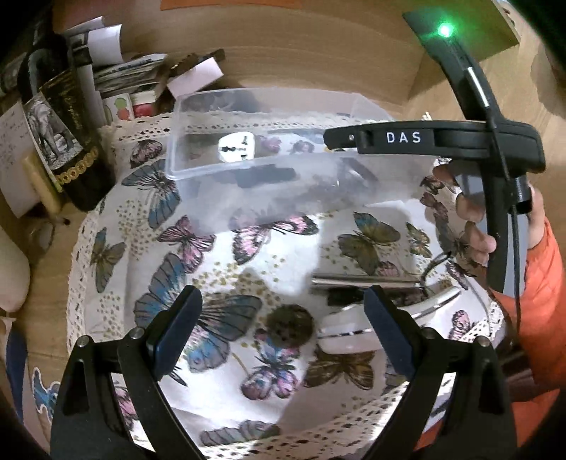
Next: depth of pixel <351, 165> minus depth of pixel <267, 380>.
Answer: ~0.049 m
Next: depth of pixel <216, 375> minus depth of pixel <407, 319>.
Answer: ~0.039 m
At what distance from the camera does pixel <185, 229> appear?
Answer: ~0.179 m
Work out how far pixel <261, 322> is from the camera's viewpoint.
Answer: ~0.144 m
Work out how far pixel <390, 283> is from the camera's viewpoint.
Answer: ~0.162 m
What is the true 3D distance from pixel <351, 165> to pixel <407, 319>?
Answer: ~0.128 m
